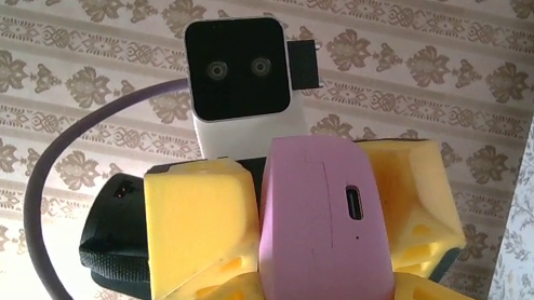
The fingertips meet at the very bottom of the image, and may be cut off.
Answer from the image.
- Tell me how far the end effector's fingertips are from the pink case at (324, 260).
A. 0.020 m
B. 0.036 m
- A
